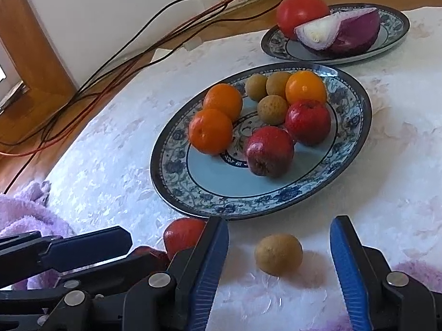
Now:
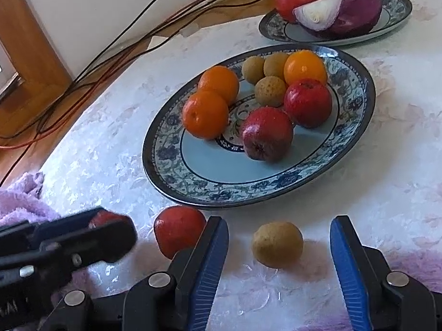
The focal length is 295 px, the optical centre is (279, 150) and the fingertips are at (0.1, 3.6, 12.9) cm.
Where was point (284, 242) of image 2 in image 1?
[285, 253]
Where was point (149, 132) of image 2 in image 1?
[156, 146]
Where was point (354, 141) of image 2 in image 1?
[351, 159]
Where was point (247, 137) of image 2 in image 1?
[251, 155]
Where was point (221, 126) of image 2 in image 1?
[225, 142]
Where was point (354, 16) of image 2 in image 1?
[352, 36]
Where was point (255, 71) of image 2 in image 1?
[258, 89]
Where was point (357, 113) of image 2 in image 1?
[355, 132]
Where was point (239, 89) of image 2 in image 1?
[243, 106]
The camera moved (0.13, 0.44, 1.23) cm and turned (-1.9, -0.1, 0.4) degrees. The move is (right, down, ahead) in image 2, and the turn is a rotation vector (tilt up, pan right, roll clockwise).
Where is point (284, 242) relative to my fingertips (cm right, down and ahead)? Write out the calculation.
In image 1: (285, 253)
Lens distortion: small
Without the rotation = (285, 253) rotated by (1.9, 0.1, -0.4) degrees = (286, 242)
Disparity in x = 286 - 284 = 2 px, too small to triangulate
Depth by eye: about 12.7 cm
Right of the camera = (x - centre x) * depth / focal length = (284 - 279) * 12.7 / 295 = 0.2 cm
Down from the camera = (y - centre y) * depth / focal length = (242 - 150) * 12.7 / 295 = 4.0 cm
Offset = (right, down, depth) - fingertips = (0.2, 4.0, 12.7) - (0.1, 3.6, 12.9) = (0.1, 0.4, -0.2) cm
Between the fingers? yes
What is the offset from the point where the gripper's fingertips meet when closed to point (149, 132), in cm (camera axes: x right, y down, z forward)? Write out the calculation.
In image 1: (156, 146)
Lens distortion: too large to triangulate
Depth by eye: about 22.1 cm
Right of the camera: about -10.5 cm
Down from the camera: about -1.4 cm
Offset = (right, down, depth) - fingertips = (-10.5, -1.4, 22.1) - (0.1, 3.6, 12.9) = (-10.6, -5.0, 9.2) cm
Between the fingers? no
